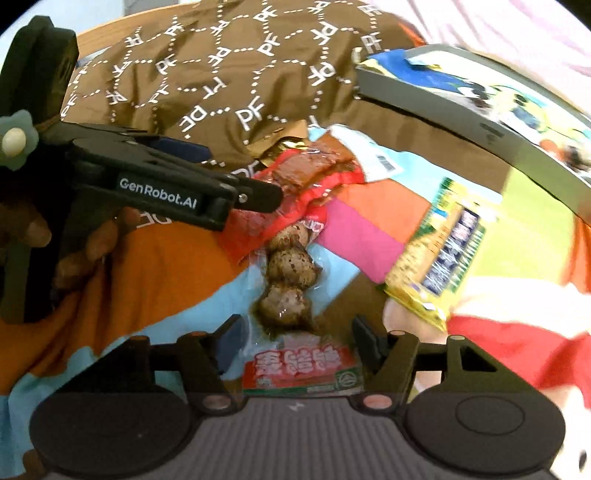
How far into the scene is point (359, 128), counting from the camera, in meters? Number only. 0.272
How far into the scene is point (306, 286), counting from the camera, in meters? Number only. 0.155
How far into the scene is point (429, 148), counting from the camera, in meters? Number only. 0.223
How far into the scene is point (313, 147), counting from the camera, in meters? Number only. 0.214
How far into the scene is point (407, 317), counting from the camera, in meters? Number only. 0.166
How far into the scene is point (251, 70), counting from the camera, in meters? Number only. 0.261
